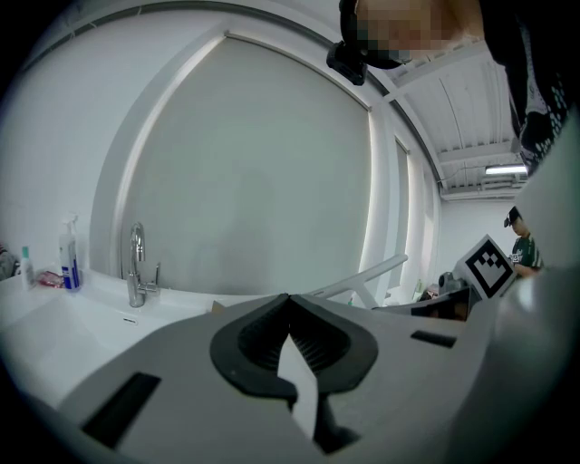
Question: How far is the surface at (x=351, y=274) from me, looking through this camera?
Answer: 41.9 in

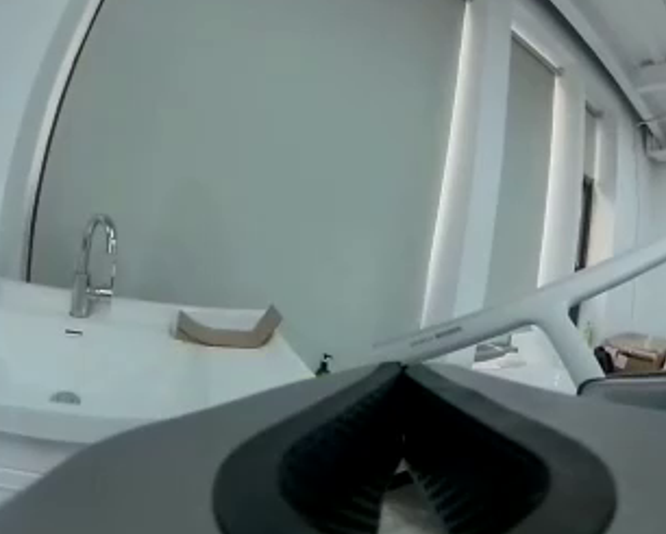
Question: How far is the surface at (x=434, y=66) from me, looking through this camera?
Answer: 54.3 in

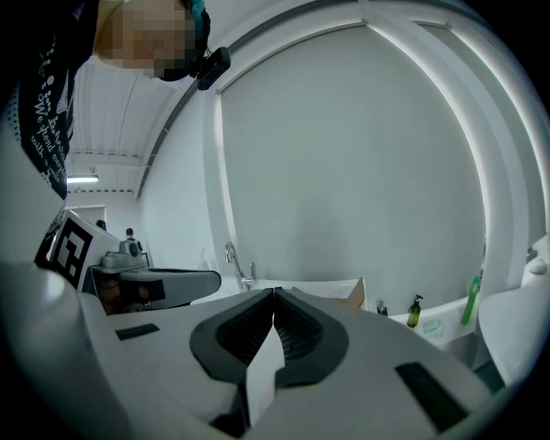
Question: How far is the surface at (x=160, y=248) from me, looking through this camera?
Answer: 59.5 in

